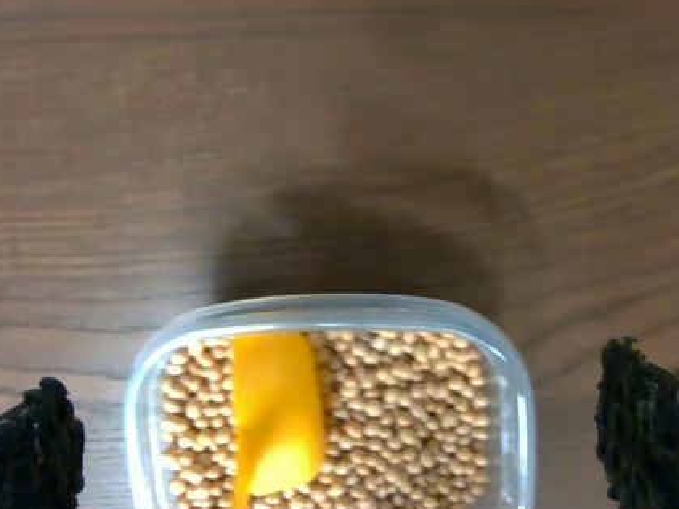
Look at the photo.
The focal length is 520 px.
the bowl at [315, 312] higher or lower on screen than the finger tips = higher
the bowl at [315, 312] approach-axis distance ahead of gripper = 9.7 cm
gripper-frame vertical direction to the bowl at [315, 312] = down
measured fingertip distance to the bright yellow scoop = 10.7 cm
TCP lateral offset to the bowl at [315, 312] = left: 0.2 cm
